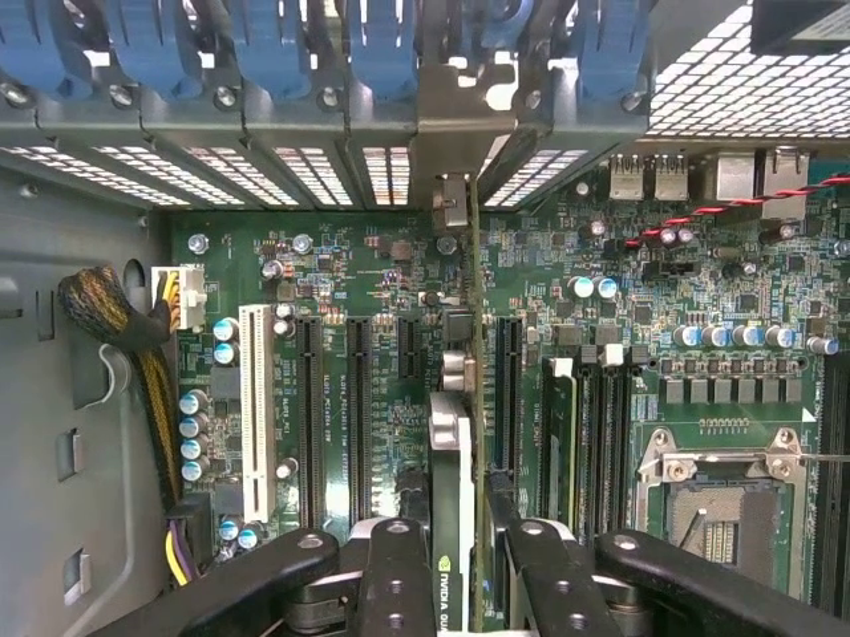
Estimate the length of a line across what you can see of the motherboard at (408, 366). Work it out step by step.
Actual size ≈ 27.5 cm
Edge pixels: (179, 352), (821, 394)
Apparent size = √((821 - 179)² + (394 - 352)²) = 643 px
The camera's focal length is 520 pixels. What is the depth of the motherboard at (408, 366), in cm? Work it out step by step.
Distance = focal length · actual size / apparent size = 520 · 27.5 / 643 = 22.2 cm
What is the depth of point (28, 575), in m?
0.140
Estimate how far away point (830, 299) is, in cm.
22.4
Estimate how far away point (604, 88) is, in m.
0.098
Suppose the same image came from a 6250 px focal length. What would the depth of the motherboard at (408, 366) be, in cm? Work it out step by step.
Distance = focal length · actual size / apparent size = 6250 · 27.5 / 643 = 267.3 cm
